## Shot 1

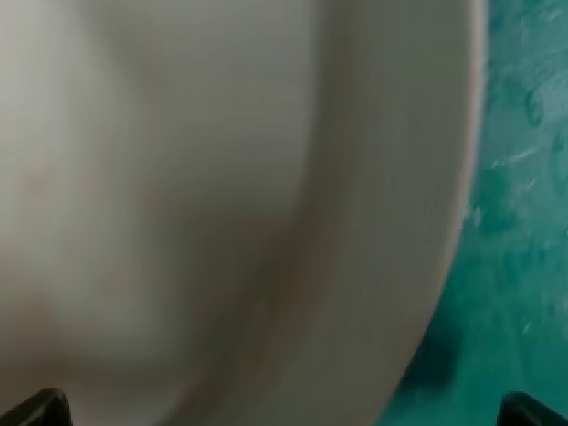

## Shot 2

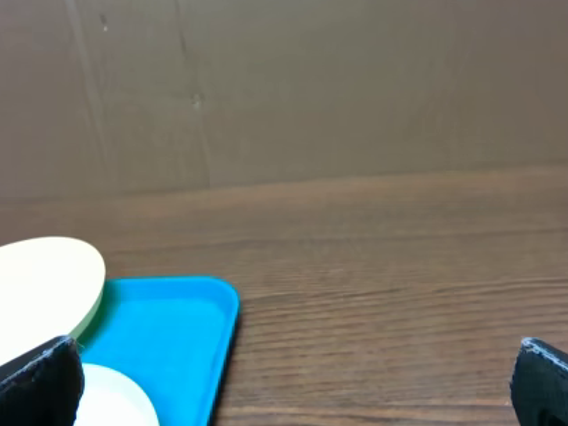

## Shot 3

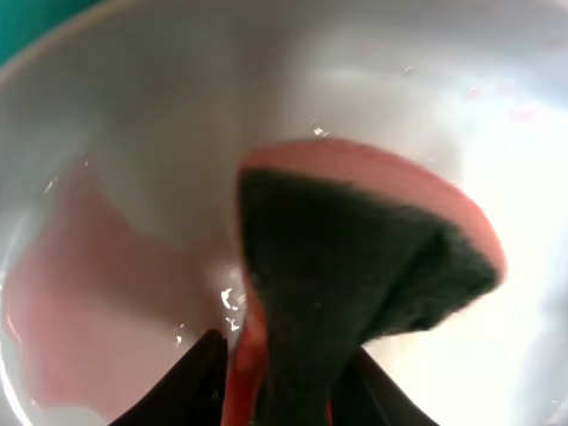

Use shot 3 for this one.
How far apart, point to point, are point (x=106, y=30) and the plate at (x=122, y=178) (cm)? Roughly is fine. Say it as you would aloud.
three centimetres
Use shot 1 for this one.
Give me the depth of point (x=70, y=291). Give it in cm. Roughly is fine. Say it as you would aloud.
ten centimetres
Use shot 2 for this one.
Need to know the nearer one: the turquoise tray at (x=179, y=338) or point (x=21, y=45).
the turquoise tray at (x=179, y=338)
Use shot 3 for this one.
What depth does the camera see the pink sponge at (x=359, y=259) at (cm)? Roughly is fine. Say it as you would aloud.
nine centimetres
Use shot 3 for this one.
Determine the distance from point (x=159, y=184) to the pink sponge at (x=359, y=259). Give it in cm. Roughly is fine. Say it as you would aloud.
five centimetres
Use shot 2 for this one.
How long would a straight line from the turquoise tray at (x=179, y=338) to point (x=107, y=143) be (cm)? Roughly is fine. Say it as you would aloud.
thirty-seven centimetres
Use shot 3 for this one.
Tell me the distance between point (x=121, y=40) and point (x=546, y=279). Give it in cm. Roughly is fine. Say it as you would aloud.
twelve centimetres
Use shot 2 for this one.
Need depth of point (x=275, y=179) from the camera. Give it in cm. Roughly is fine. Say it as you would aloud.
sixty-four centimetres
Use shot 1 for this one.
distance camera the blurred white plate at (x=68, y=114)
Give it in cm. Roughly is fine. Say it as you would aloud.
eight centimetres
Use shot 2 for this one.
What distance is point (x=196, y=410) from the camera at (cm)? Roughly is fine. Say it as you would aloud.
thirty-one centimetres
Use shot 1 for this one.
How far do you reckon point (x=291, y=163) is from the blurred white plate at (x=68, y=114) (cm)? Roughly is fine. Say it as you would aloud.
three centimetres
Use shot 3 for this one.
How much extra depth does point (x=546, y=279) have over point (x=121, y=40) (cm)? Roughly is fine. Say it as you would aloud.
three centimetres
